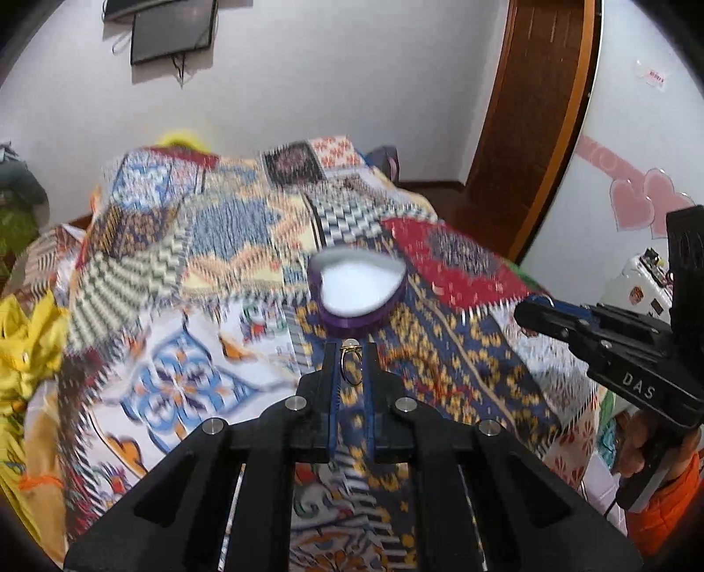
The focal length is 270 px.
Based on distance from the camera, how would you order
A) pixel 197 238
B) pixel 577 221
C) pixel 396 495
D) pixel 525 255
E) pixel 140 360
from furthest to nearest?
pixel 525 255, pixel 577 221, pixel 197 238, pixel 140 360, pixel 396 495

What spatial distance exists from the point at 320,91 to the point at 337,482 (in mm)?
1532

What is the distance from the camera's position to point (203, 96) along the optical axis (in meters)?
0.90

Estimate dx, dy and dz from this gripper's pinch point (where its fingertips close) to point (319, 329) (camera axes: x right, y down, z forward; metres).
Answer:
(-0.029, 0.007, 0.109)

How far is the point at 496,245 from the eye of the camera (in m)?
1.60

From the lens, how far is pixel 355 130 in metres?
1.41

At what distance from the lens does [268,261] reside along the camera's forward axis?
29.2cm

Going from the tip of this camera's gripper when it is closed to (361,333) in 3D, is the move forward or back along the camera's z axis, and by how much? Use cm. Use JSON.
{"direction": "forward", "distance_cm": 10.1}

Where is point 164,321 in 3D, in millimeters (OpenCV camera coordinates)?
(-158, 32, 187)

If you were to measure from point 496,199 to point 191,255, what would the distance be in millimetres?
2071

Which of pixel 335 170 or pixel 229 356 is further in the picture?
pixel 335 170

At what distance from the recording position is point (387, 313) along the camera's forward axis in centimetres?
24.1

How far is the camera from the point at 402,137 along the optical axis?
1.58m

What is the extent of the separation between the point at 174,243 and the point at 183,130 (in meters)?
1.15

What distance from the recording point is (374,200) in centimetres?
53.7

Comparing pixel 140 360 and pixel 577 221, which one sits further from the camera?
pixel 577 221

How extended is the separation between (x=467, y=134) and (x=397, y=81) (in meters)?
0.82

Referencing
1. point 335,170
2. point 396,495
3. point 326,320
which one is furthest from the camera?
point 335,170

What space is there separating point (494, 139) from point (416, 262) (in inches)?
76.50

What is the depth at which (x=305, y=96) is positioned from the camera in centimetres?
114.5

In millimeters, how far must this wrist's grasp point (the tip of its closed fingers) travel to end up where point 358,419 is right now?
77

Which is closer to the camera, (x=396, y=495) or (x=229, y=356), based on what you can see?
(x=396, y=495)

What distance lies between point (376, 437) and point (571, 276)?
1229mm

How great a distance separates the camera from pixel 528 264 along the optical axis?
110.7 cm

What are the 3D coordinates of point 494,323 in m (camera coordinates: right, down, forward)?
(0.142, 0.040, 0.242)

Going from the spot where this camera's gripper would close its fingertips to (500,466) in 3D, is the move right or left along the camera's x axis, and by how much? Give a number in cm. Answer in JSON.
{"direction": "right", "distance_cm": 3.8}

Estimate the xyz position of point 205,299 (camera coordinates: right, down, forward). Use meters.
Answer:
(-0.142, 0.015, 0.236)
